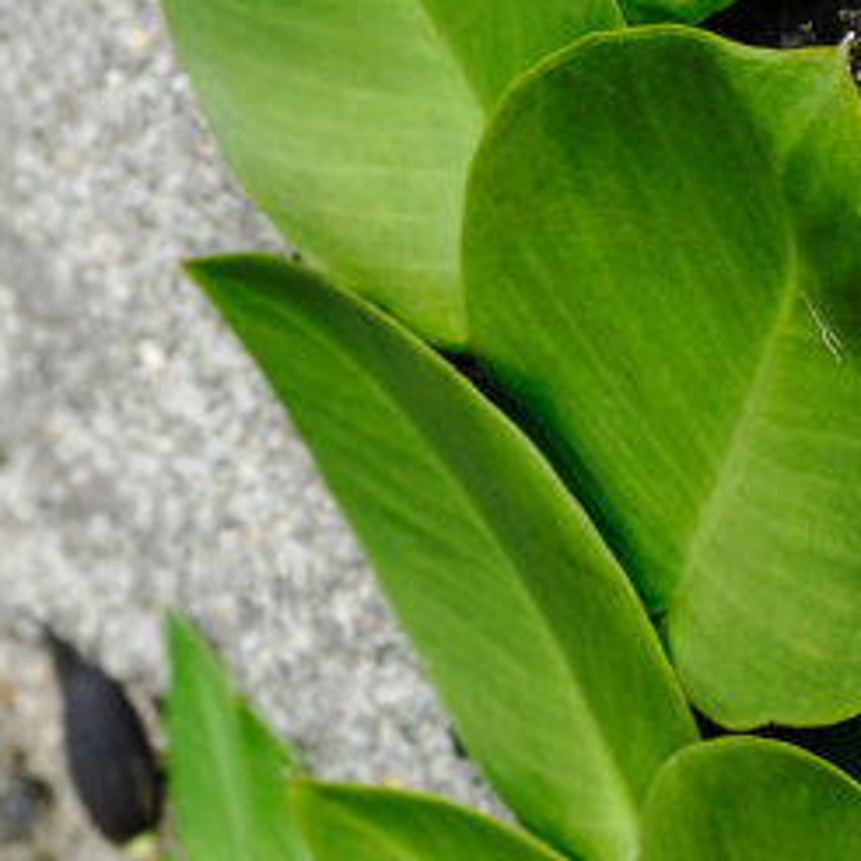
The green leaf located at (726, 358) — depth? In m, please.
Roughly 0.259 m
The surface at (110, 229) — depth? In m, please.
Roughly 0.368 m
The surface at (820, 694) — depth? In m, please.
Roughly 0.267 m
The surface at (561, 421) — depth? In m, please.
Roughly 0.278 m
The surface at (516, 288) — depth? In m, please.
Roughly 0.273 m
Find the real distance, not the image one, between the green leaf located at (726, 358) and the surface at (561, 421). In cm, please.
Roughly 2.6 cm
